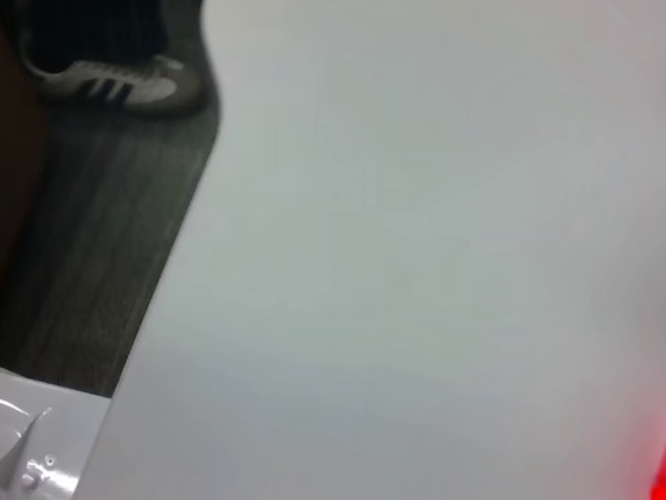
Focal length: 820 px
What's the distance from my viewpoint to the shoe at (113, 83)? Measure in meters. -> 1.165 m
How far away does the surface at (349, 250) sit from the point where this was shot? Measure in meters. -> 0.245 m
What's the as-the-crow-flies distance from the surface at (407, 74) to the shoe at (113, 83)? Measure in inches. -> 38.0 in
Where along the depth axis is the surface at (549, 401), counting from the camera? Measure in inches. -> 8.7 in
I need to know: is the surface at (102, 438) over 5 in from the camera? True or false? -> true
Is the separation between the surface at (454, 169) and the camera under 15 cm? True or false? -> false
